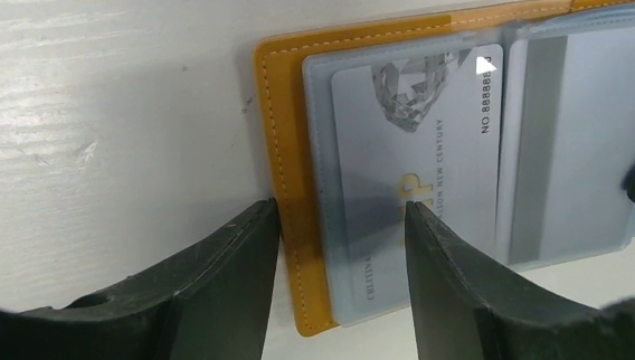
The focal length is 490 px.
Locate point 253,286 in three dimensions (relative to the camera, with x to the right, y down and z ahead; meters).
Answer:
(-0.015, 0.025, 0.115)

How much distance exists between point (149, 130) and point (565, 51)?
122 mm

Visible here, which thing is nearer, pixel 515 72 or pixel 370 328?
pixel 515 72

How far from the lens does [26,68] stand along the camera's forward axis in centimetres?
11.7

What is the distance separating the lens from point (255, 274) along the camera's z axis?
11.7 cm

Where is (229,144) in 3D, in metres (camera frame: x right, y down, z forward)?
(-0.024, -0.010, 0.139)

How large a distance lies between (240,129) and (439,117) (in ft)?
0.189

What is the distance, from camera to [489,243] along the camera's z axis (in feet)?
0.550

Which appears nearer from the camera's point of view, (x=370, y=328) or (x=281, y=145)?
(x=281, y=145)

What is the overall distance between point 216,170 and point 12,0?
62mm

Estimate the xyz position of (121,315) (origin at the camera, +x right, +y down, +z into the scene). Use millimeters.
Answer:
(-23, 16, 60)

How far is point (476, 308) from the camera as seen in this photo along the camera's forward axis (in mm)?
66

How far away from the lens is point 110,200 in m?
0.137

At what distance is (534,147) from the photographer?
0.153m

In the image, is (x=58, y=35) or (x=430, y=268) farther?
(x=58, y=35)

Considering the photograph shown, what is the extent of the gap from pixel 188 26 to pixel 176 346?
0.081m

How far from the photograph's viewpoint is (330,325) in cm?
17.5

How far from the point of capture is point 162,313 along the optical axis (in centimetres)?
6.8

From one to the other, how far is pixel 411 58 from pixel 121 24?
0.074 m

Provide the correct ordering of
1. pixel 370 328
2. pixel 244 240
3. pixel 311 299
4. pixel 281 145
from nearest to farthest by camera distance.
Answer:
pixel 244 240 < pixel 281 145 < pixel 311 299 < pixel 370 328

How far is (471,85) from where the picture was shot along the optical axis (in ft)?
0.450

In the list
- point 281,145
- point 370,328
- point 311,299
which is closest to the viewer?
point 281,145

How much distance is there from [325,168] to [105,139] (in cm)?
5.8
